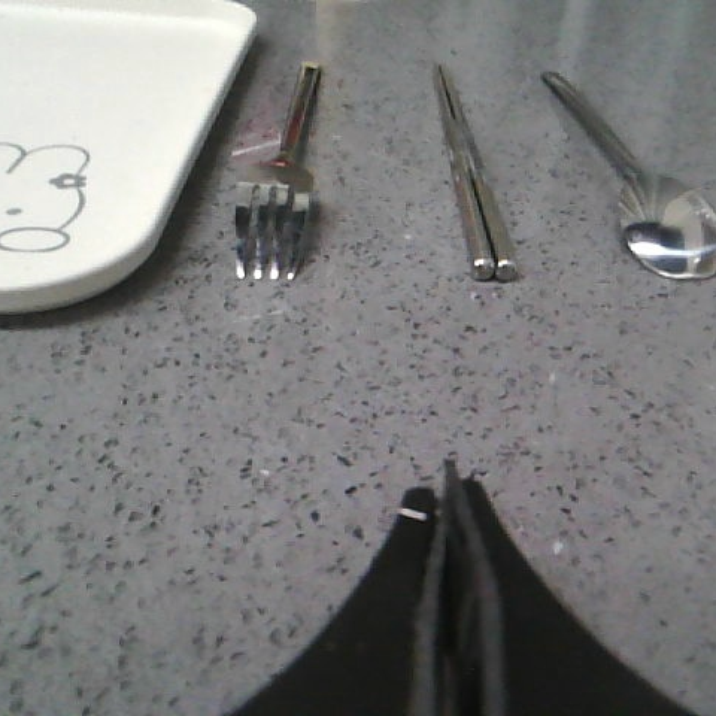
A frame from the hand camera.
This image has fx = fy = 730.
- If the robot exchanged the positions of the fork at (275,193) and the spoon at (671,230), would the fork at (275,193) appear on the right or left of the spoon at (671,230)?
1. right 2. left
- 1
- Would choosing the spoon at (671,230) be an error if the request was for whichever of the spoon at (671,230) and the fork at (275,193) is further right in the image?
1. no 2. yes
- 1
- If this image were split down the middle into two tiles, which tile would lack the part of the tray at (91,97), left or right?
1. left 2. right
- 2
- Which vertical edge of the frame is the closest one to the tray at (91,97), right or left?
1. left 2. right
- 1
